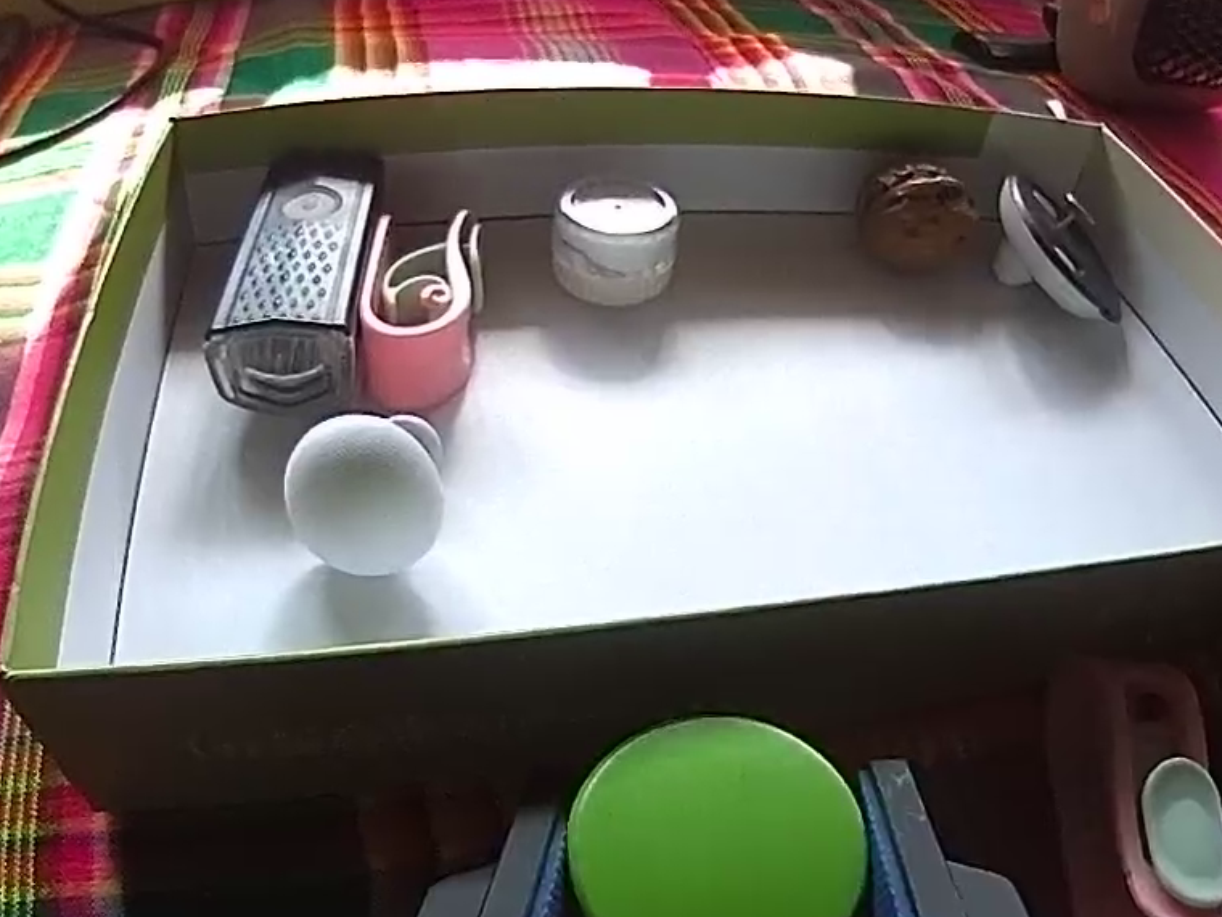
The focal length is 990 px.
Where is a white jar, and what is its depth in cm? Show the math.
Position in the image: (616, 238)
Edge pixels: (551, 243), (677, 248)
Size in the image = √((677 − 551)² + (248 − 243)²) = 126 px
True size ≈ 2.6 cm
Depth = focal length × true size / size in the image = 990 × 2.6 / 126 = 20.4 cm
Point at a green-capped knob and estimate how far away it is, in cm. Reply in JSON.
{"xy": [717, 858], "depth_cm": 10.3}
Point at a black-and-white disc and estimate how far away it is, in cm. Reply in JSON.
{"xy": [1055, 243], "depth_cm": 22.2}
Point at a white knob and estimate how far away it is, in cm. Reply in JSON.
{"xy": [364, 501], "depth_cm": 14.1}
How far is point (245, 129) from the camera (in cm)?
18.8
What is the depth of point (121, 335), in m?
0.150
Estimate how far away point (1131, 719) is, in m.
0.137
